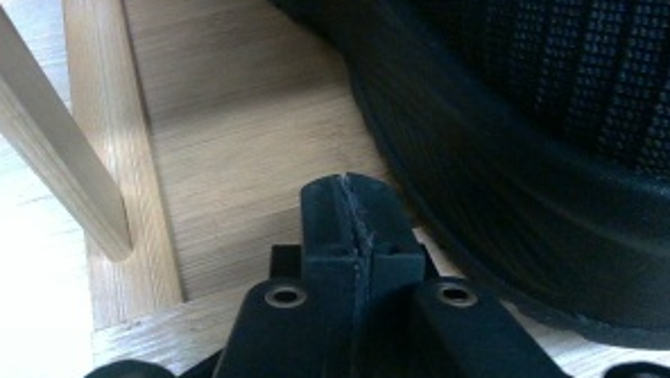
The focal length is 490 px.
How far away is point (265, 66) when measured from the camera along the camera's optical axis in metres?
0.156

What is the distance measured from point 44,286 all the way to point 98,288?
0.073ft

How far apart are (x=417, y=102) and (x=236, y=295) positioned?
0.057m

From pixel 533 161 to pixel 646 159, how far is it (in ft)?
0.049

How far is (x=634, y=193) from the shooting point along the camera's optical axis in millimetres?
72

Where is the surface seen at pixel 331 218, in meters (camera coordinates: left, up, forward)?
(0.001, -0.005, 0.083)

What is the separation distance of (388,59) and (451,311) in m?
0.065

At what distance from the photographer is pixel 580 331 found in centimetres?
9.1

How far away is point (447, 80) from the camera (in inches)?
3.69

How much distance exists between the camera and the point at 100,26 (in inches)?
6.50

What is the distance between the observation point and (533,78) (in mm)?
79

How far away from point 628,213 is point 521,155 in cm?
1.7

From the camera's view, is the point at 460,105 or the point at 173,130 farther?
the point at 173,130

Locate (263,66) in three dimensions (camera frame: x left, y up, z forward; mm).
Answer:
(23, 39, 156)

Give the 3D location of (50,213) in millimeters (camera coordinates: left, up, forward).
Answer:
(78, -7, 128)

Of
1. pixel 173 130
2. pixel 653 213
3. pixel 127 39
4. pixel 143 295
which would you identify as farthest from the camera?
pixel 127 39

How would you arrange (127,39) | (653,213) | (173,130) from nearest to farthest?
(653,213), (173,130), (127,39)

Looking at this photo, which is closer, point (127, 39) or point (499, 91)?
point (499, 91)

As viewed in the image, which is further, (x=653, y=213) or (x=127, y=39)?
(x=127, y=39)

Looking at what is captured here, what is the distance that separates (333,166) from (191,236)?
0.138 ft

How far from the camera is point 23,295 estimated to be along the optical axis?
4.52 inches

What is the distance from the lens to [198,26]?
16.7 centimetres

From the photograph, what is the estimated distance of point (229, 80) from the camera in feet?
0.500
